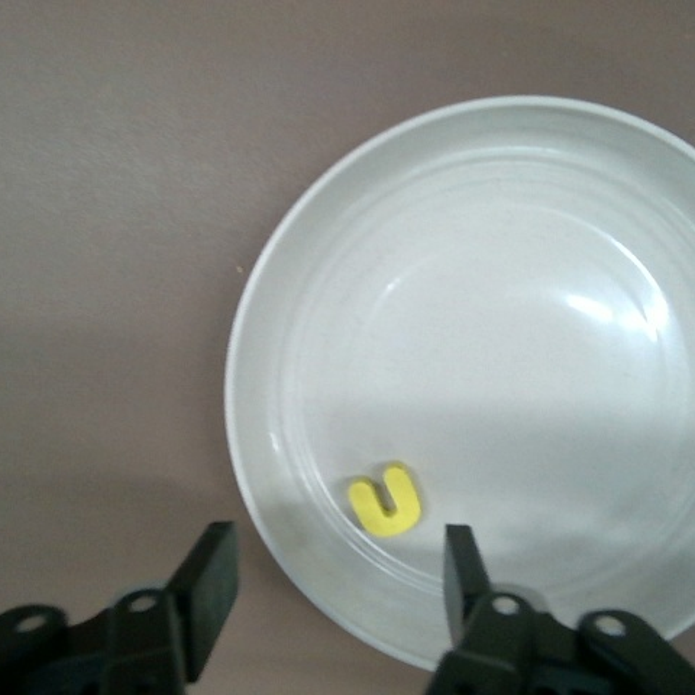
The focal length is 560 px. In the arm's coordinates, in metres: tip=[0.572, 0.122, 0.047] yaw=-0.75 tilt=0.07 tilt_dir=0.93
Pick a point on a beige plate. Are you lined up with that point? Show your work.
Beige plate: at (550, 261)
Going straight down, the gripper lands at: (350, 507)
Gap right in the image: about 0.073 m
Gap up in the image: about 0.089 m
Image right, in the arm's axes = (cos(yaw), sin(yaw)) = (cos(-0.75), sin(-0.75)) = (0.732, -0.682)
Image up, in the arm's axes = (-sin(yaw), cos(yaw)) = (0.682, 0.732)
Move = gap right * image right + gap up * image up = 0.073 * (0.732, -0.682) + 0.089 * (0.682, 0.732) = (0.114, 0.015) m
Goal = tip + move = (0.572, 0.122) + (0.114, 0.015) = (0.686, 0.137) m
Length of the move = sqrt(0.114^2 + 0.015^2) = 0.115 m
Lined up (within 0.02 m)? 0.115 >= 0.02, so no
